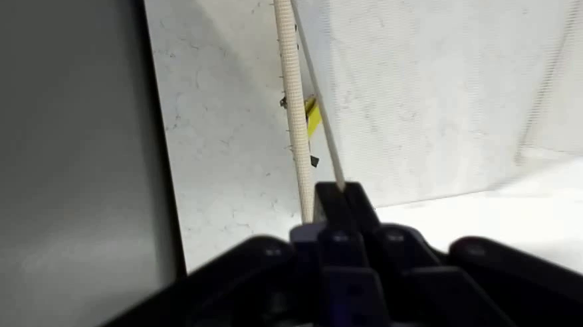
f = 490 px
Depth difference? point x=500, y=91 vs. point x=12, y=14. No need to be exact. Tell me briefly. Answer: From the camera, point x=500, y=91 is more distant than point x=12, y=14 by 260mm.
Depth to point x=337, y=259, please. No need to be exact. Tell me briefly. Answer: Along the camera's viewing axis, point x=337, y=259 is 118mm out.
please estimate depth for point x=129, y=168
No need to be exact. Tell me briefly. Answer: Point x=129, y=168 appears at a camera distance of 471mm.
Work out how far point x=234, y=32 is from the camera's viewpoint. No need to be exact. Tell me briefly. Answer: The camera sees point x=234, y=32 at a depth of 513mm.
Not the pixel distance, the real one: how far is point x=337, y=259 from point x=129, y=168? No need to be exact. Tell me briefly. Answer: Point x=129, y=168 lies at a distance from point x=337, y=259 of about 393mm.
From where this photo was taken, how far away is point x=159, y=221? No need to be exact. Tell me briefly. Answer: The distance between the lens and point x=159, y=221 is 565mm.
What is the Euclidean distance between point x=159, y=221 and point x=500, y=91? No need to be exact. Tell me briefly. Answer: Between point x=159, y=221 and point x=500, y=91, the distance is 404mm.
How far does point x=12, y=14 sit from point x=234, y=32? No need to be exact. Tell me briefly. Answer: A straight line from point x=234, y=32 to point x=12, y=14 would be 263mm long.
